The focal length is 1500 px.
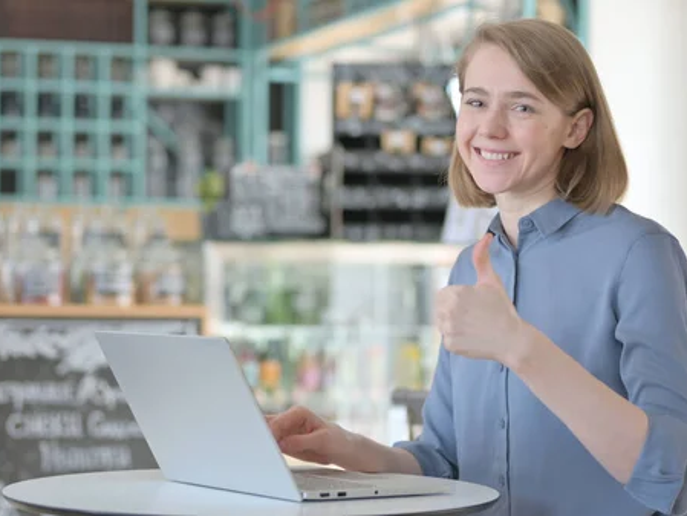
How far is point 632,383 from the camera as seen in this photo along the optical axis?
5.51 feet

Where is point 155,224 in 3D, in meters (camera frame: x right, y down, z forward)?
(-0.73, -0.13, 5.79)

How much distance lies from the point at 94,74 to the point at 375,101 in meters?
5.81

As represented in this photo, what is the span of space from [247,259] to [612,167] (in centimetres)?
391

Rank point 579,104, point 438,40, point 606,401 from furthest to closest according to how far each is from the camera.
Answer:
1. point 438,40
2. point 579,104
3. point 606,401

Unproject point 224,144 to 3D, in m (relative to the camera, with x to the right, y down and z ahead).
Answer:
(-0.96, -0.91, 12.03)

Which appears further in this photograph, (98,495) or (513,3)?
(513,3)

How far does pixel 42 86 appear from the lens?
11.5m

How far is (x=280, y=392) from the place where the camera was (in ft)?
19.0

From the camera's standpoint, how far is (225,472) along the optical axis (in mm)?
1652

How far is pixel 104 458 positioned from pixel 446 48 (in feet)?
13.7

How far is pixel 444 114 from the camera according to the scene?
6347mm

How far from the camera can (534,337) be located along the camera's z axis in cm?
153

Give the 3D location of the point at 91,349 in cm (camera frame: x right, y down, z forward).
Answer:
(-88, 32, 520)

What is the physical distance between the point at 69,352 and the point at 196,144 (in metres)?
6.87

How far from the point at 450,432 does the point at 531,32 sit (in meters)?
0.57

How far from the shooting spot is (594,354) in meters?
1.77

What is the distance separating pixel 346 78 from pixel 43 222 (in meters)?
1.41

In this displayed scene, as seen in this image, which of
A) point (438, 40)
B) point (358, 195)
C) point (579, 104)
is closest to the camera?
point (579, 104)

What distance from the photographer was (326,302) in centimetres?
581

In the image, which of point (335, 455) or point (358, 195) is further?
point (358, 195)

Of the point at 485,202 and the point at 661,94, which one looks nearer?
the point at 485,202

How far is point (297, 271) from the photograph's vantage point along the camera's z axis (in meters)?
5.79
